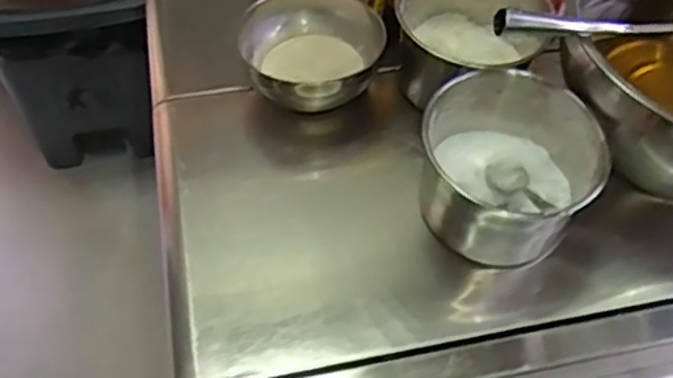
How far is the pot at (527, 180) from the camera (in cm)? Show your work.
Opposite edges: (512, 68), (512, 268)
Actual size ≈ 17.4 cm
Size in the image = 268 - 68 = 200 px
Focal length ≈ 750 px
Depth = focal length * actual size / size in the image = 750 * 17.4 / 200 = 65.2 cm
